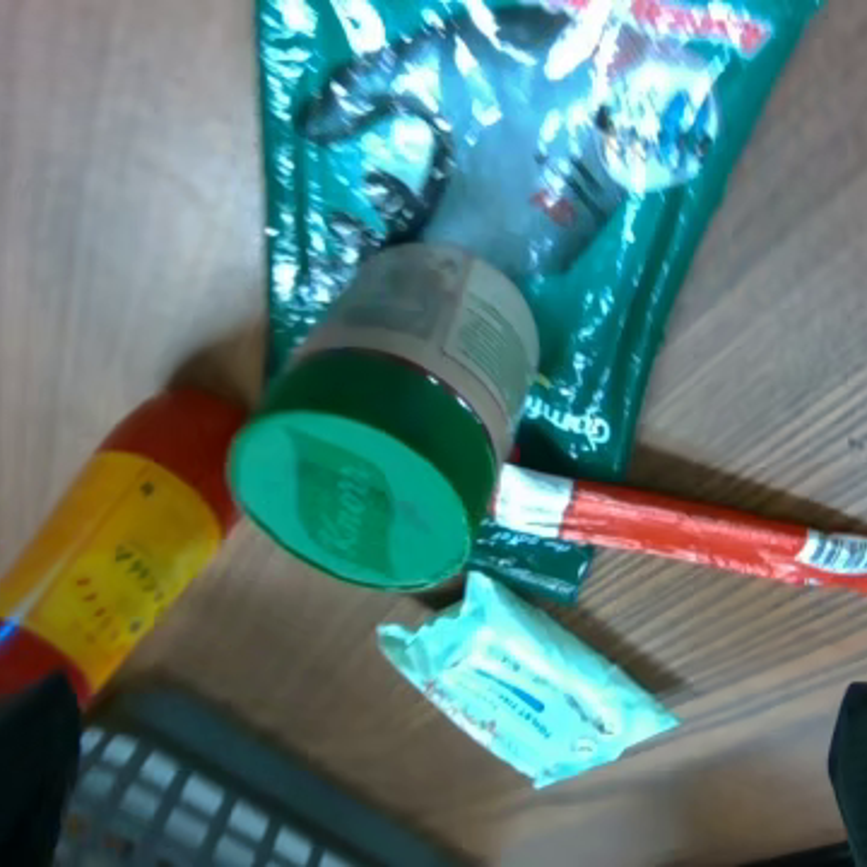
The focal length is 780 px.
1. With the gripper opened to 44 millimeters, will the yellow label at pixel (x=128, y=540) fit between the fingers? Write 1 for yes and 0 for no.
0
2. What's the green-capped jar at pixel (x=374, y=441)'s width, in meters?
0.058 meters
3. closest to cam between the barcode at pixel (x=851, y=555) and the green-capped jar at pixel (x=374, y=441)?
the green-capped jar
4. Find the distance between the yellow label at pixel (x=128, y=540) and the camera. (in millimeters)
268 millimeters
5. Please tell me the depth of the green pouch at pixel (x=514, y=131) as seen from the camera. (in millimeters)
201 millimeters
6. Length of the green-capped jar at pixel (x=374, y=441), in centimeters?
9.7 centimeters
